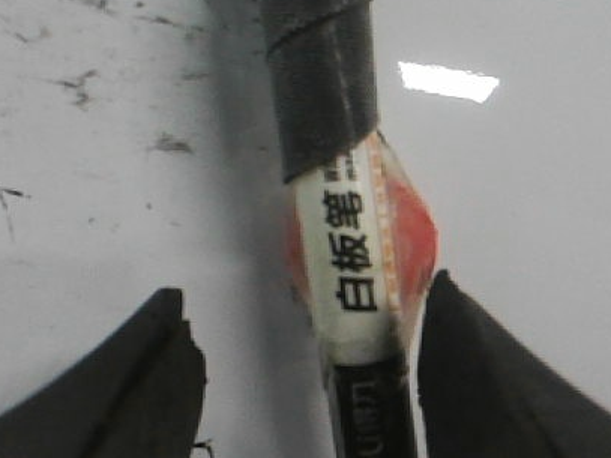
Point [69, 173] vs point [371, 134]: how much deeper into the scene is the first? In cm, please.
2.2 centimeters

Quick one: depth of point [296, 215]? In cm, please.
12.0 centimeters

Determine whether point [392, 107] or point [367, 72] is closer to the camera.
Point [367, 72]

